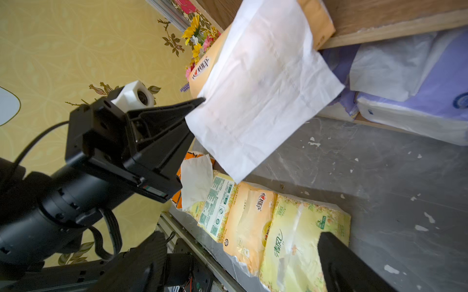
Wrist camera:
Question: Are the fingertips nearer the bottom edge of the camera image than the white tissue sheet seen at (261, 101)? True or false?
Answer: True.

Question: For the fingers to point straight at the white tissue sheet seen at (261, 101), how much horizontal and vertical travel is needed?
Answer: The move is 1.7 cm right and 5.9 cm up.

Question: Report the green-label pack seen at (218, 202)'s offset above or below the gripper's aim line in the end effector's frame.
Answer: The gripper's vertical error to the green-label pack seen at (218, 202), expressed in its own frame, is 16.4 cm down.

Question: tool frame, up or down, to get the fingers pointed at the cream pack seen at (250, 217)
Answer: For pointing at the cream pack seen at (250, 217), the required vertical shift in gripper coordinates is down.

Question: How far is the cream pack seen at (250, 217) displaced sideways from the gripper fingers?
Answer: Just about 1.8 cm right.

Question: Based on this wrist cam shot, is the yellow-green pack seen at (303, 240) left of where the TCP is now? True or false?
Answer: false

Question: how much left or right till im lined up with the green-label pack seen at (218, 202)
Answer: Approximately 4.6 cm left.

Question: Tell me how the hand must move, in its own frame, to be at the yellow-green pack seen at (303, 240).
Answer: In the end effector's own frame, reaching the yellow-green pack seen at (303, 240) takes a move of 8.1 cm right, 10.7 cm down and 7.7 cm forward.

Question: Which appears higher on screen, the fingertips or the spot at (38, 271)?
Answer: In the picture, the fingertips appear higher than the spot at (38, 271).

